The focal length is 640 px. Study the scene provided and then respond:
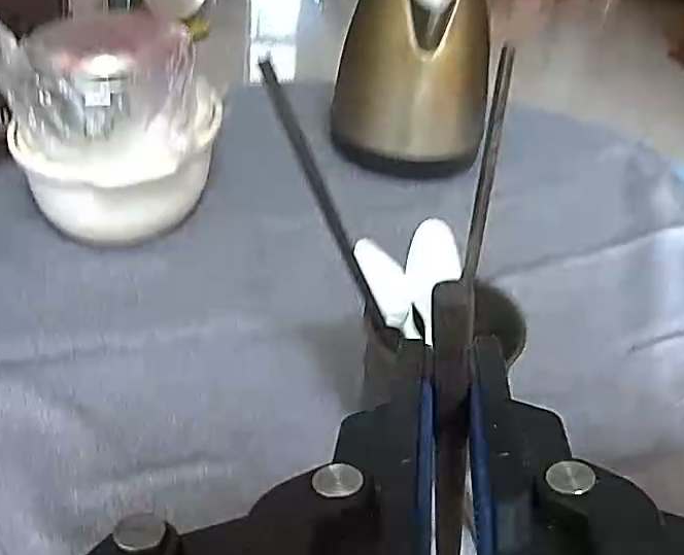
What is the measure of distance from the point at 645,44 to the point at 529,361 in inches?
131.45

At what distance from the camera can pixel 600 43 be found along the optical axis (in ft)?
9.78

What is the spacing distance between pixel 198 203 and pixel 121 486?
28.0 cm

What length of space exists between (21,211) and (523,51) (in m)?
2.65

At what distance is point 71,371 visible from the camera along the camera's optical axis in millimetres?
389

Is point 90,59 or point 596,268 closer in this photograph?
point 90,59

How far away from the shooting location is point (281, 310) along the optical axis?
454 millimetres

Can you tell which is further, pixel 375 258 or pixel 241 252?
pixel 241 252

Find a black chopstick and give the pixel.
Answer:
(317, 178)

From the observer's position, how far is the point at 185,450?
1.169ft

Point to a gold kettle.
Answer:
[415,65]

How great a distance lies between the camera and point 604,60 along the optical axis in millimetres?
2757

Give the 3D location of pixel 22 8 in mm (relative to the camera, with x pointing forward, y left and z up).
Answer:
(692, 428, 325)

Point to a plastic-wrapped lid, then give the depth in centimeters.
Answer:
[109,84], 40.8 centimeters

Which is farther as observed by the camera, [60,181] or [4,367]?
[60,181]

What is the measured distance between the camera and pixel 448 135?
0.57m

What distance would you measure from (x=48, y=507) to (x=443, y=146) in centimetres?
45.0

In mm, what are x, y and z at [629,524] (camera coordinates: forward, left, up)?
(71, -35, -33)

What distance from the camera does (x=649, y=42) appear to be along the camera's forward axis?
3.11 metres

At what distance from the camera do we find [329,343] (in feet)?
1.42

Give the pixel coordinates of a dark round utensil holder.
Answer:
[503,327]
